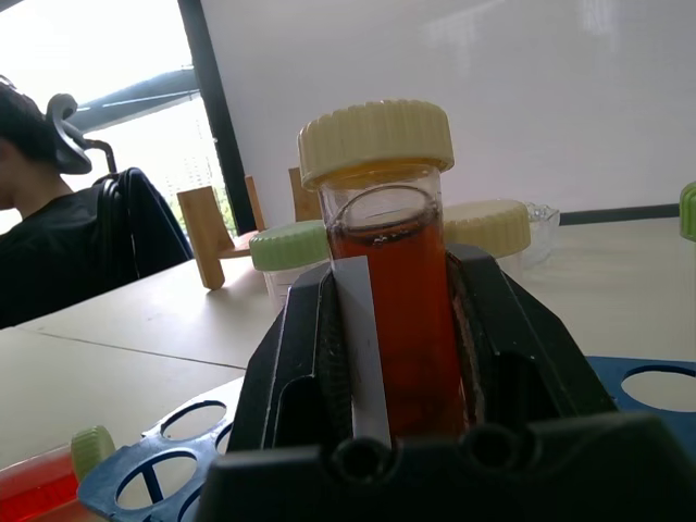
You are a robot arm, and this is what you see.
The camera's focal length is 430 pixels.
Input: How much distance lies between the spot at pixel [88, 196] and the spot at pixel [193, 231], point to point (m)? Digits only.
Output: 0.651
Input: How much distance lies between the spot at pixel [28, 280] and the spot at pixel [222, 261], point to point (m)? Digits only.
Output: 0.486
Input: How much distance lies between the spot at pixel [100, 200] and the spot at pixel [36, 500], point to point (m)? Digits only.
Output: 0.906
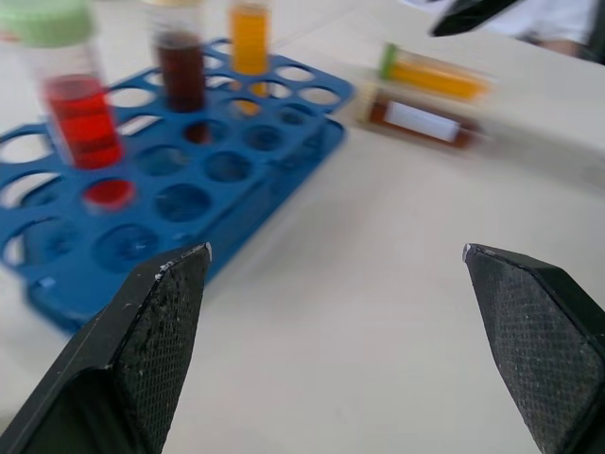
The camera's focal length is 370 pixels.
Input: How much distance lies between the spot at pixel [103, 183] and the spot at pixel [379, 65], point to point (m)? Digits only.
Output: 0.333
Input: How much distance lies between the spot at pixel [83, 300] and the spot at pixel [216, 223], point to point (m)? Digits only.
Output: 0.068
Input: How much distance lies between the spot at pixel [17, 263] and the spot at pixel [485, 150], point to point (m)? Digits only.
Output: 0.341
